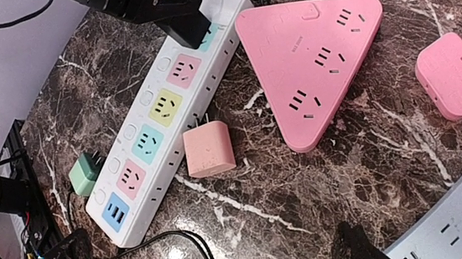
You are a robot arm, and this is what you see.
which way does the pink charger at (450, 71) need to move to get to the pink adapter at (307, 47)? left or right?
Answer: left
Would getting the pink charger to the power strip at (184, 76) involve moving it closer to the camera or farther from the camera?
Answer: farther
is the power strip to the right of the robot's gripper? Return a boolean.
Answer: False
